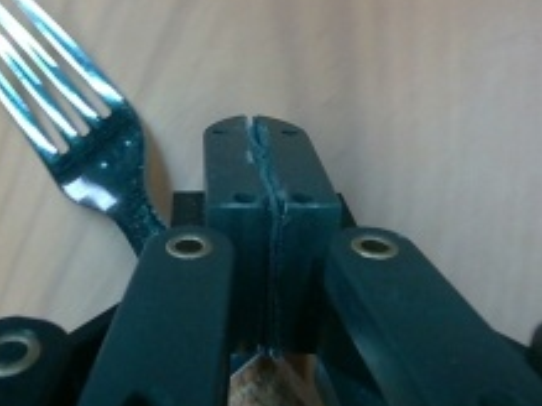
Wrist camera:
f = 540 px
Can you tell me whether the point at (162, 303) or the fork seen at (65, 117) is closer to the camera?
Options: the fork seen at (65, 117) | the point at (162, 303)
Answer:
the point at (162, 303)
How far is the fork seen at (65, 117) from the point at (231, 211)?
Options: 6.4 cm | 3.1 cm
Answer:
6.4 cm
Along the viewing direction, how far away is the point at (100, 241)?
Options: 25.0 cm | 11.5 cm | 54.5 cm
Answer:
11.5 cm
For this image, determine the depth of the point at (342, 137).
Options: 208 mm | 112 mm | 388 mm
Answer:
112 mm
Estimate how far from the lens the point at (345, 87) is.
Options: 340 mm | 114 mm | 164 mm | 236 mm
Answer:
114 mm
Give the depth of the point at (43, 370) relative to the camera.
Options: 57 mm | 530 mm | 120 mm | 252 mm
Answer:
57 mm
